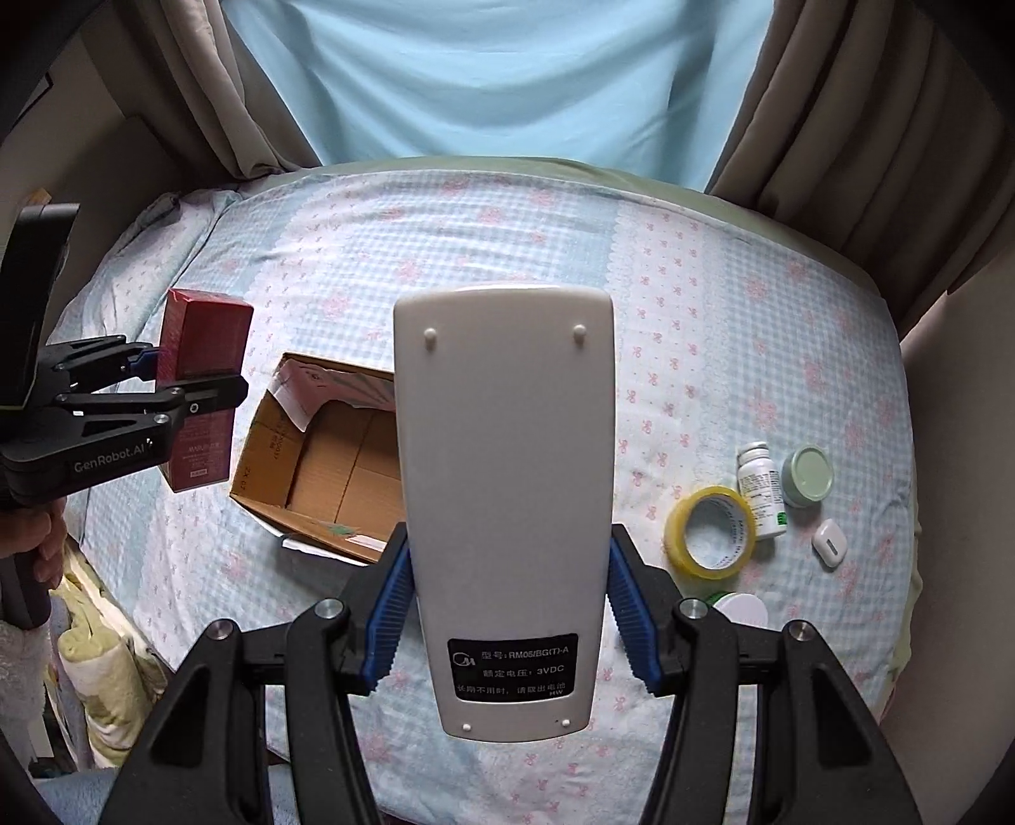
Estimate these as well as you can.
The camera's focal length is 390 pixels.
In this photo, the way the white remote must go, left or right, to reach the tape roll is right.
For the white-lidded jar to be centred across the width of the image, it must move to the left.
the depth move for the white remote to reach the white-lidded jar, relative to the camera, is farther
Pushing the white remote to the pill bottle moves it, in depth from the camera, farther
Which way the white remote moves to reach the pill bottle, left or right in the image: right.
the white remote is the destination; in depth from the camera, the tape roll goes closer
